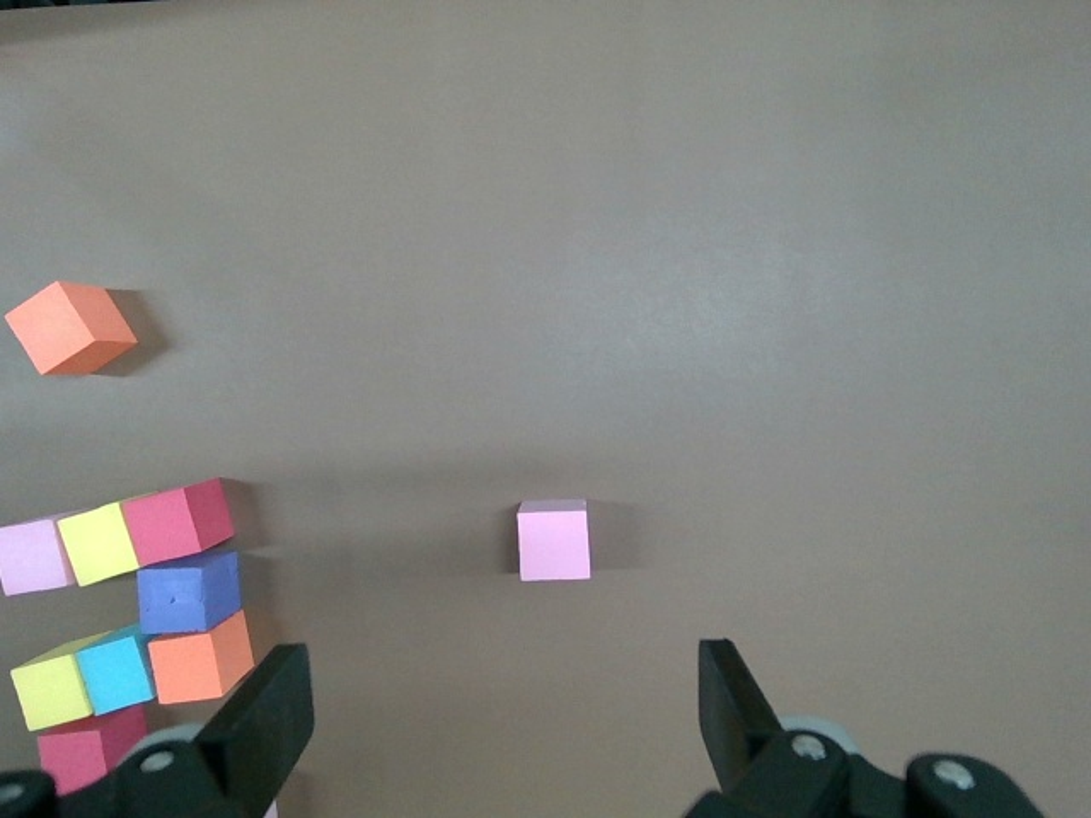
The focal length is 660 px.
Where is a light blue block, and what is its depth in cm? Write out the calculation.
Location: (115, 665)
Opposite edges: (108, 637), (131, 704)
Apparent size = √((131 - 108)² + (704 - 637)²) = 71 px
True size ≈ 6.5 cm
Depth = focal length · true size / apparent size = 660 · 6.5 / 71 = 60.4 cm
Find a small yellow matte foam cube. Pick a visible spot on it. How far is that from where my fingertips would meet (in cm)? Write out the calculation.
Where the fingertips would meet: pixel (505, 651), depth ≈ 16.4 cm
Small yellow matte foam cube: pixel (51, 689), depth ≈ 59.1 cm
Ahead = object depth - fingertip depth = 59.1 - 16.4 = 42.7 cm
Right of the fingertips ≈ -43.9 cm
Down from the fingertips ≈ 19.2 cm
Straight-line distance = √(ahead² + right² + down²) = √(42.7² + (-43.9)² + 19.2²) = 64.2 cm
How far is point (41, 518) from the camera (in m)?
0.63
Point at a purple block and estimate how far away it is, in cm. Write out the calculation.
Location: (36, 563)
Opposite edges: (27, 522), (39, 591)
Apparent size = √((39 - 27)² + (591 - 522)²) = 70 px
True size ≈ 6.4 cm
Depth = focal length · true size / apparent size = 660 · 6.4 / 70 = 60.3 cm
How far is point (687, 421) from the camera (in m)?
0.61
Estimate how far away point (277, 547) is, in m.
0.64
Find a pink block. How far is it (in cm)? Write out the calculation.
Location: (554, 544)
Opposite edges: (518, 542), (588, 538)
Apparent size = √((588 - 518)² + (542 - 538)²) = 70 px
True size ≈ 6.0 cm
Depth = focal length · true size / apparent size = 660 · 6.0 / 70 = 56.6 cm
